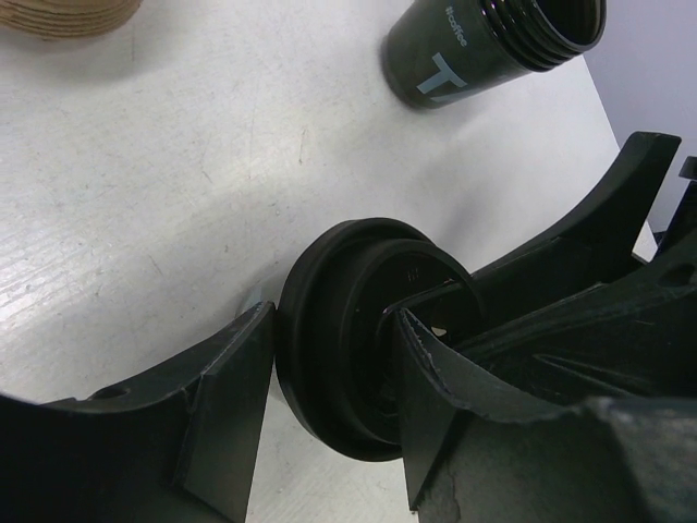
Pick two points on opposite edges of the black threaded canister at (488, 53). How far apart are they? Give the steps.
Actual span ≈ 12.7 cm
Opposite edges: (382, 53), (581, 53)
Span in the image = 581 − 382 = 199 px
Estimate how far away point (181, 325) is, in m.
0.210
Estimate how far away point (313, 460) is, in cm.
24.1
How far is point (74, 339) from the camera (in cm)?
18.5
